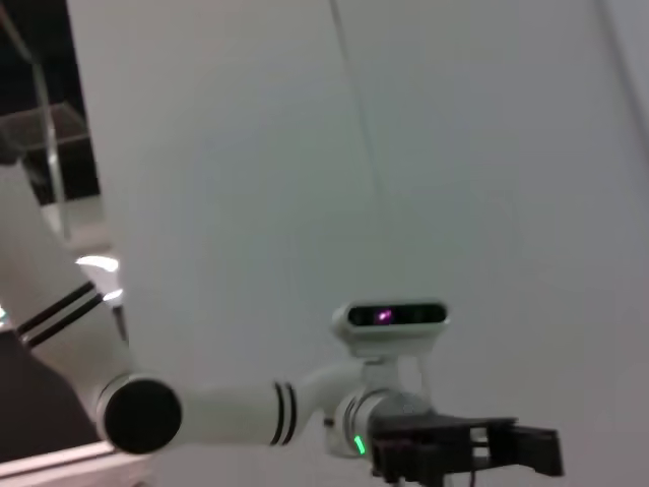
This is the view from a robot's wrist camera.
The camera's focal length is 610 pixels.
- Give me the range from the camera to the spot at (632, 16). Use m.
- Approx. 0.894 metres
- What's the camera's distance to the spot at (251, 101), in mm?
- Approx. 968 millimetres
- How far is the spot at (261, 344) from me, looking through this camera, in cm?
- Approx. 89.5 centimetres
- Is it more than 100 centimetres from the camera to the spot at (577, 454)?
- No
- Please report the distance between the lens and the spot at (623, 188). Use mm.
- Approx. 934 millimetres
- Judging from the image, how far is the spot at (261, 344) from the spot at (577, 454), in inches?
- Approx. 18.4 inches
